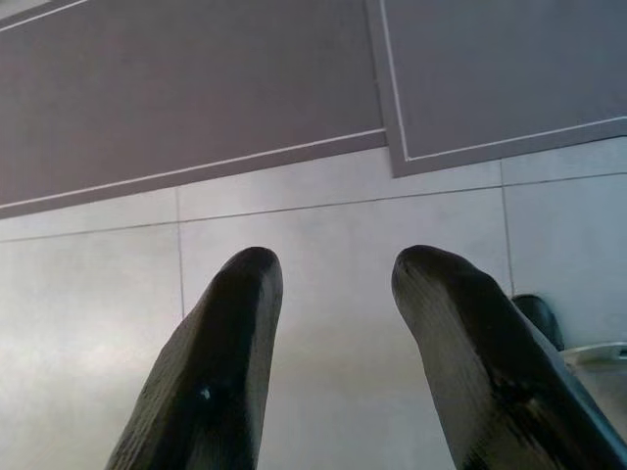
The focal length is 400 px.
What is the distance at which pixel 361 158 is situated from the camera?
65.9 cm

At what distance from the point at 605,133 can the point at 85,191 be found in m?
0.95

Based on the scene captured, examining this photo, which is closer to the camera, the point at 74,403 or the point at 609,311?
the point at 609,311

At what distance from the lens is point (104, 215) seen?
84.2 cm

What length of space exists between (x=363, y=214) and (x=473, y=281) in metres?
0.59

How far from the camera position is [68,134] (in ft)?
2.84

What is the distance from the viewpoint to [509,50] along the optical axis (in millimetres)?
584

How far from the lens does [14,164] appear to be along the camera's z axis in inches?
36.01

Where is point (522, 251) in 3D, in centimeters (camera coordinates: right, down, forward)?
(30.4, 2.4, 58.5)

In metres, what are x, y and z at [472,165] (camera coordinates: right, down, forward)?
(0.238, -0.105, 0.605)

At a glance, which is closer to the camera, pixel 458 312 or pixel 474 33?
pixel 458 312

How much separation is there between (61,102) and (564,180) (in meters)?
0.99

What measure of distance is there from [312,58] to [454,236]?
384 millimetres

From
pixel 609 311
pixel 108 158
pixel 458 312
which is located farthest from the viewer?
pixel 108 158

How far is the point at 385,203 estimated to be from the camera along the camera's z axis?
0.65 metres

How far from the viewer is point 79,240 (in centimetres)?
86.5

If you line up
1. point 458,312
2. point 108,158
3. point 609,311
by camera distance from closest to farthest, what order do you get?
point 458,312, point 609,311, point 108,158

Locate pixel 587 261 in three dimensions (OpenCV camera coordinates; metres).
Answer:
(0.383, 0.038, 0.559)

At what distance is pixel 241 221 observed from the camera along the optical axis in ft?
2.41

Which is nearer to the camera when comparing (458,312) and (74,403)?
(458,312)

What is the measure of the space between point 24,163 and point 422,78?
889 mm

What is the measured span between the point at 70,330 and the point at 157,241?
307 millimetres

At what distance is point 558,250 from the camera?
570 millimetres
